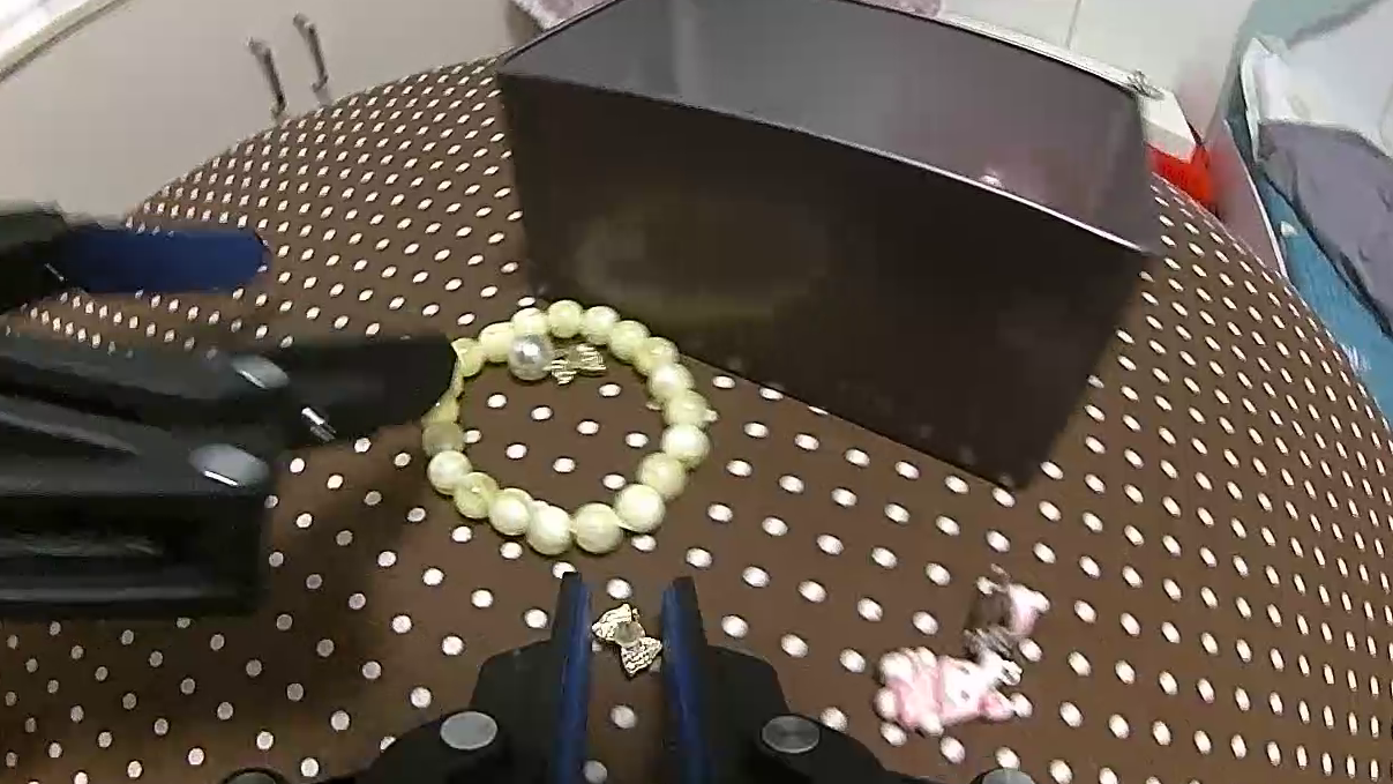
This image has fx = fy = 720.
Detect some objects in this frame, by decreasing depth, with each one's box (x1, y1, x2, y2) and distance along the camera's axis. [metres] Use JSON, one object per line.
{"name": "pale yellow bead bracelet", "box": [422, 300, 716, 557], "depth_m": 0.169}
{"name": "pink charm", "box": [1005, 583, 1049, 639], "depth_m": 0.117}
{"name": "pink charm", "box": [875, 648, 1016, 736], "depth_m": 0.113}

